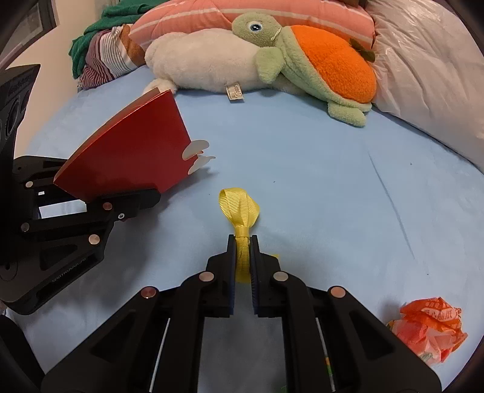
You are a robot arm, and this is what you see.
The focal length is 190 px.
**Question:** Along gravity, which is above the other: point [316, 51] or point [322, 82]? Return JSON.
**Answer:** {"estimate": "point [316, 51]"}

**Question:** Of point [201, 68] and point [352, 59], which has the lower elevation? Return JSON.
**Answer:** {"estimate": "point [201, 68]"}

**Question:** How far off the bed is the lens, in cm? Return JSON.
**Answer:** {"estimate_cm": 13.8}

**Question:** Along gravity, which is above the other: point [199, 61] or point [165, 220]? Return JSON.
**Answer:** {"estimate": "point [199, 61]"}

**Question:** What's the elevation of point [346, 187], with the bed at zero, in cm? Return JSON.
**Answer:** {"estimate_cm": 0.0}

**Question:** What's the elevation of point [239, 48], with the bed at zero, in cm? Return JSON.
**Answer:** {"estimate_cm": 7.0}

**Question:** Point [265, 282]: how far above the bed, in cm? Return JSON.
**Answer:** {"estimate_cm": 5.0}

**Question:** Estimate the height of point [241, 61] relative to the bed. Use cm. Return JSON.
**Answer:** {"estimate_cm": 5.3}

